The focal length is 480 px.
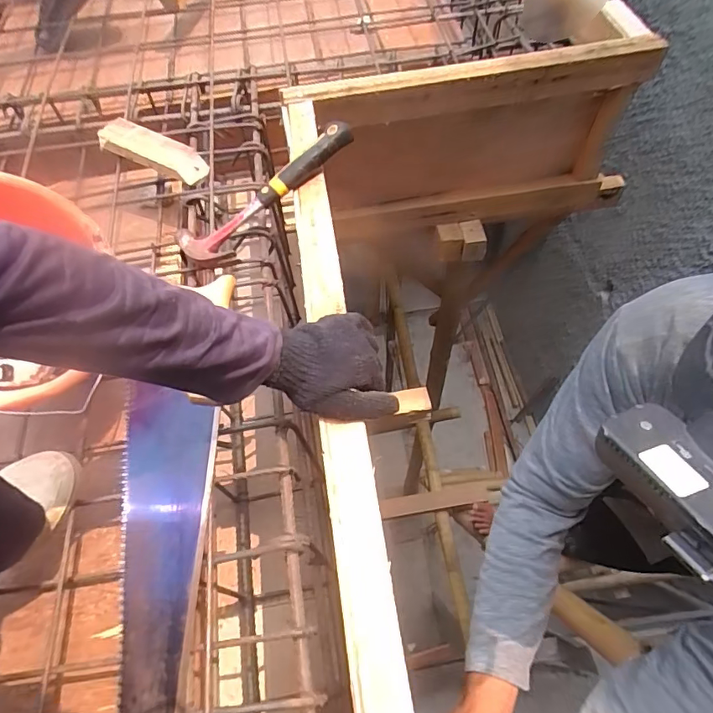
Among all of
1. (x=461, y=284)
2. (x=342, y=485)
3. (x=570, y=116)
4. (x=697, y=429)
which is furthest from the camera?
(x=461, y=284)

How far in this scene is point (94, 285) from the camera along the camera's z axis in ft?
1.03

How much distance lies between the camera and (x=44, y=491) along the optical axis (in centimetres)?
48.2

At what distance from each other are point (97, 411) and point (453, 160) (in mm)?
799

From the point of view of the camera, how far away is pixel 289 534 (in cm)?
46.9

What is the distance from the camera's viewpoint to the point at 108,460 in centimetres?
60.8

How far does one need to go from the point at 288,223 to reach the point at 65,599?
2.651 ft

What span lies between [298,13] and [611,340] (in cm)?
118.1

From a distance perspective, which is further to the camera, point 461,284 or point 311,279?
point 461,284

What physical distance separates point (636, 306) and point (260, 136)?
0.66 metres

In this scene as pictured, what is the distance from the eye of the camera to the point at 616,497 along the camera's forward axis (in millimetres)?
749

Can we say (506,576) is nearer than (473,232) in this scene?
Yes

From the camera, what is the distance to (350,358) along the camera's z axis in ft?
1.56

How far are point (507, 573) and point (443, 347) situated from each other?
1371 millimetres

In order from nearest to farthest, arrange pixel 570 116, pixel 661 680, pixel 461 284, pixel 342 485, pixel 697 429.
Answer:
pixel 697 429 < pixel 342 485 < pixel 661 680 < pixel 570 116 < pixel 461 284

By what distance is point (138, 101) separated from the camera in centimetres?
100.6

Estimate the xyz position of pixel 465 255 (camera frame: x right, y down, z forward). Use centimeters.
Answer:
(25.4, -23.4, 111.7)

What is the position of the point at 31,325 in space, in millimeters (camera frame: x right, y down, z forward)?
(-199, -19, 295)

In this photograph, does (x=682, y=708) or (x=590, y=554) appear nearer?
(x=682, y=708)

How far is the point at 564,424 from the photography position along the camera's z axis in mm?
527

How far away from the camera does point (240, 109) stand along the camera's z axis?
2.883 ft

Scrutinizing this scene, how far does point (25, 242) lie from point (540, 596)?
0.54 metres

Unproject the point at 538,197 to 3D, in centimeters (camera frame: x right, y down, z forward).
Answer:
(40.8, -35.7, 108.2)
